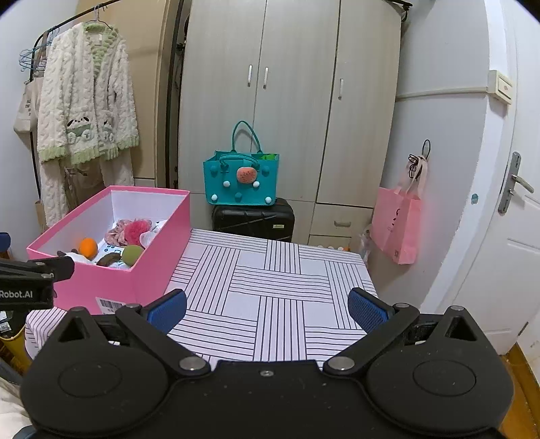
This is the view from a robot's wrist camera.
Given 300 cm, is point (120,164) nearer the camera than that?
Answer: yes
I'm trying to figure out how much farther back point (274,133) is than point (218,398). Any idea? (Unit: cm) No need to be exact. Number only.
Answer: 103
camera to point (450,173) distance pls
(Unit: cm) No need to be exact. Number only.
Answer: 67
Okay, point (358,202) versus point (216,260): which one's closer to the camera?
Answer: point (216,260)
